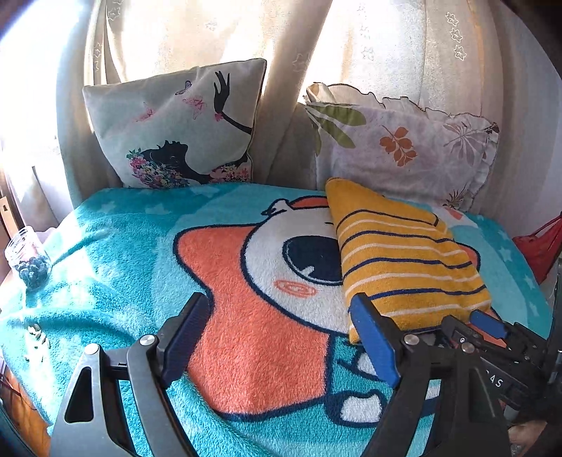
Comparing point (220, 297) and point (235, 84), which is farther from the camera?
point (235, 84)

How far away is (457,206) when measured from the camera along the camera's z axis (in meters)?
0.426

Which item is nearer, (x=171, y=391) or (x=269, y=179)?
(x=171, y=391)

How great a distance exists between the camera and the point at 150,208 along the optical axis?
35.6 cm

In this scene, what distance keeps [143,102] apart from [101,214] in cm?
24.4

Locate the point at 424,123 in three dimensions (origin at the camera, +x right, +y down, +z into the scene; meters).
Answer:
(0.281, -0.219, 0.307)

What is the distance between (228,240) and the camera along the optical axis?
11.90 inches

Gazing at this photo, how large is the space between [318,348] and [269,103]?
1.310ft

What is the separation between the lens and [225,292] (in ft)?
0.767

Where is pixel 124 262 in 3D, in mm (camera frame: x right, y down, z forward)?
(-225, 38, 252)

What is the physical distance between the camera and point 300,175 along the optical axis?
0.463 metres

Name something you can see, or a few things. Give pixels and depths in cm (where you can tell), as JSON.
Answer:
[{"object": "folded yellow striped garment", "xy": [404, 260], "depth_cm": 21.0}, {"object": "curtain", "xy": [281, 53], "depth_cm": 28.0}, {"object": "fleece blanket", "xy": [116, 246], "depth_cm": 27.3}, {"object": "small glass jar", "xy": [28, 260]}, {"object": "black silhouette", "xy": [171, 154], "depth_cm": 33.1}, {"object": "red fabric", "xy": [537, 246]}]

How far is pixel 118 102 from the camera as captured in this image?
24.1cm

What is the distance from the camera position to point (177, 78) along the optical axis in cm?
24.7

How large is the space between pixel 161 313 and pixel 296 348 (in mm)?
148

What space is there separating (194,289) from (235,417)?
14.9 cm

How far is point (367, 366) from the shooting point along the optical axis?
0.168 meters

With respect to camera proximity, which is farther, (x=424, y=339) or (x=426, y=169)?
(x=426, y=169)
